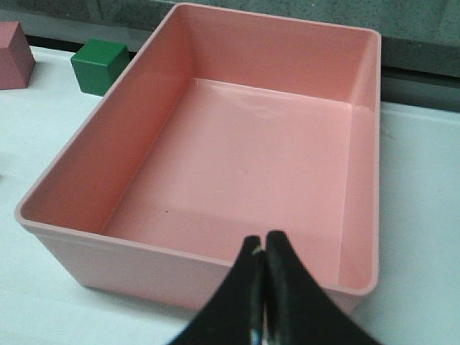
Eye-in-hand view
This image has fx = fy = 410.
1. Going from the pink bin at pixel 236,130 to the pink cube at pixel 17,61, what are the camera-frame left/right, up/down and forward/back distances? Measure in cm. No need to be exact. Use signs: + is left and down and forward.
26, -8, 2
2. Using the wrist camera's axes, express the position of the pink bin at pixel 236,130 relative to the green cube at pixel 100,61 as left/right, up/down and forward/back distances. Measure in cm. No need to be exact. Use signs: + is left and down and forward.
-16, 8, 0
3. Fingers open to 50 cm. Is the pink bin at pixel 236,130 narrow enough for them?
yes
